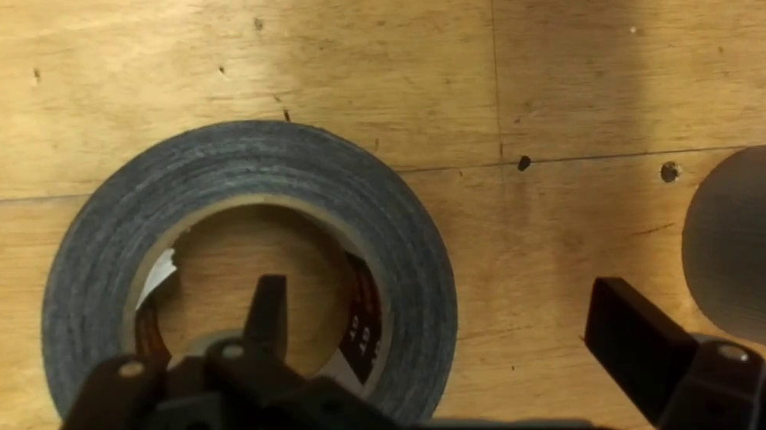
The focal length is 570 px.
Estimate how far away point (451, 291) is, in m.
0.19
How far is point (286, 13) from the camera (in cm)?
22.1
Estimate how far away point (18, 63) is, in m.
0.20
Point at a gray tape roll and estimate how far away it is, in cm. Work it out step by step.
Location: (756, 199)
Opposite edges: (754, 147), (754, 340)
Apparent span = 340 - 147 = 193 px
Actual span ~ 8.3 cm
Distance from the camera = focal length * actual span / apparent span = 570 * 8.3 / 193 = 24.5 cm
